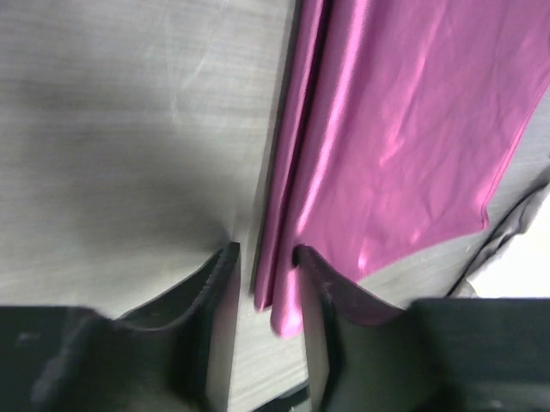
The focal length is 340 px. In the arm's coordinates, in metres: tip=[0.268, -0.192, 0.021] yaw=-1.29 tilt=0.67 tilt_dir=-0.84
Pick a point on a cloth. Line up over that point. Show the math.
Cloth: at (411, 103)
Spot straight below the gripper: (254, 235)
Error right in the image ~ 0.094 m
Error up in the image ~ 0.046 m
Image right, in the arm's axes = (cos(yaw), sin(yaw)) = (cos(-1.29), sin(-1.29)) = (0.277, -0.961)
Image up, in the arm's axes = (-sin(yaw), cos(yaw)) = (0.961, 0.277)
Move = error right * image right + error up * image up = 0.094 * (0.277, -0.961) + 0.046 * (0.961, 0.277) = (0.070, -0.078) m
Goal = tip + move = (0.268, -0.192) + (0.070, -0.078) = (0.338, -0.270) m
Length of the move = sqrt(0.070**2 + (-0.078)**2) = 0.105 m
Already lined up (within 0.02 m)? 0.105 >= 0.02, so no
